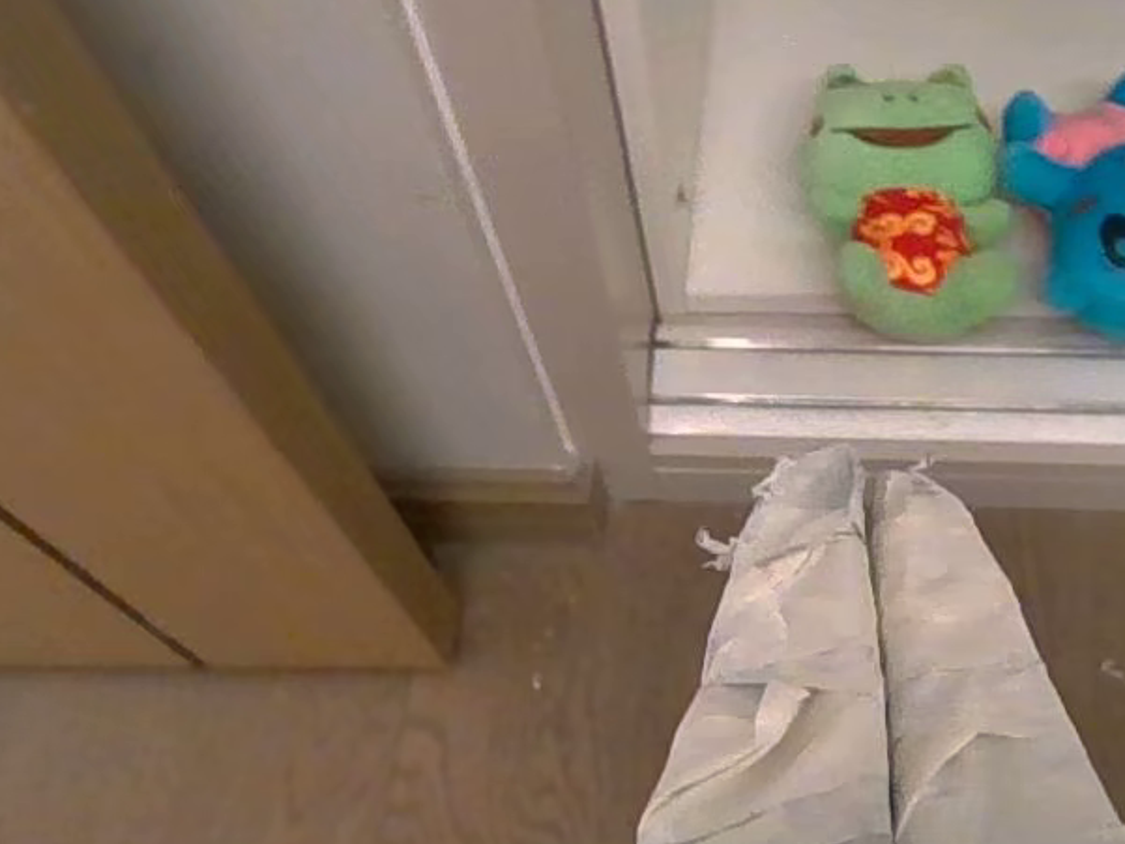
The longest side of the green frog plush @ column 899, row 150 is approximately 166 millimeters.
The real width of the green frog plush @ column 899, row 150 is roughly 111 millimeters.
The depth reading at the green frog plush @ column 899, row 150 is 734 millimeters.
